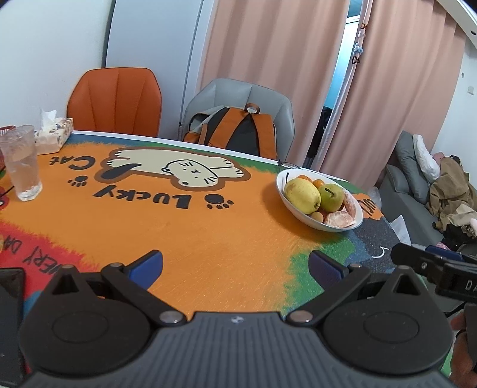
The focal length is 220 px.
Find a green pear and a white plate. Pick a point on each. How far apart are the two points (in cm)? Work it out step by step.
Green pear: pixel (302, 194), depth: about 39.4 cm
White plate: pixel (282, 179), depth: about 46.1 cm
Offset in the image plane: about 4.0 cm
Depth offset = 46.1 - 39.4 = 6.7 cm
Straight-line distance = sqrt(offset in the image plane^2 + depth offset^2) = sqrt(4.0^2 + 6.7^2) = 7.8 cm
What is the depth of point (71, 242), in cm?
25.0
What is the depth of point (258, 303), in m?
0.258
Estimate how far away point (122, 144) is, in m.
0.512
